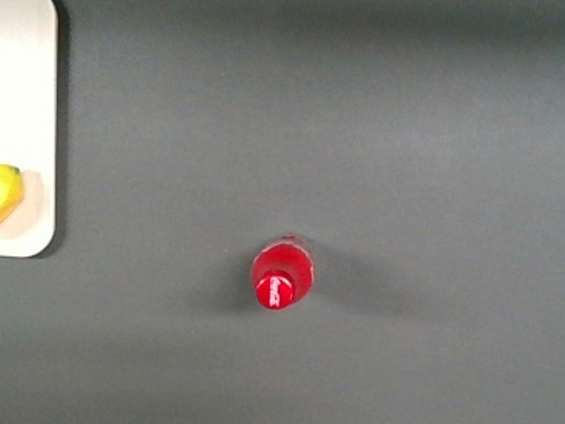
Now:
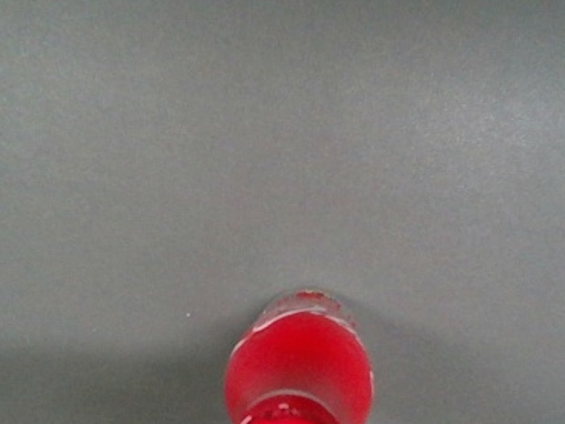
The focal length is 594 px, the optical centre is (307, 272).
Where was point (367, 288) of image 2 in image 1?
[319, 233]
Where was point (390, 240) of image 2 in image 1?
[330, 208]
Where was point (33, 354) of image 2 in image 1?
[144, 273]
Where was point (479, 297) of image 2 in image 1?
[378, 236]
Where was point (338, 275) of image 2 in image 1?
[303, 227]
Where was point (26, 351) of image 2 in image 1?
[140, 272]
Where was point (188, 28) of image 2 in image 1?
[219, 97]
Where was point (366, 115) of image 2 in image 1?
[315, 142]
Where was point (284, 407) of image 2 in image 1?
[272, 276]
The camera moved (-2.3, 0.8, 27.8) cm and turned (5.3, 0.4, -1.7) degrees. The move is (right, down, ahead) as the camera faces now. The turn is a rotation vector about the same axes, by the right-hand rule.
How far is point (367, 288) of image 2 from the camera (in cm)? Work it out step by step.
Match in image 1: (319, 233)
Lens distortion: small
With the camera's turn undone = (319, 233) rotated by (-5.3, -0.4, 1.7) degrees = (315, 288)
Disparity in x = 315 - 367 = -52 px
Pixels from centre = 315 - 307 = 8 px
Depth = (focal length · move right - pixels from centre · move ahead) / disparity = (594 · (-2.3) - 8 · 27.8) / (-52) = (-1366.2 - 222.4) / (-52) = -1588.6 / (-52) = 30.5 cm
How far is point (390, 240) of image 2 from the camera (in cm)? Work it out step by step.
Match in image 1: (330, 208)
Lens distortion: small
With the camera's turn undone = (330, 208) rotated by (-5.3, -0.4, 1.7) degrees = (327, 264)
Disparity in x = 327 - 390 = -63 px
Pixels from centre = 327 - 307 = 20 px
Depth = (focal length · move right - pixels from centre · move ahead) / disparity = (594 · (-2.3) - 20 · 27.8) / (-63) = (-1366.2 - 556) / (-63) = -1922.2 / (-63) = 30.5 cm
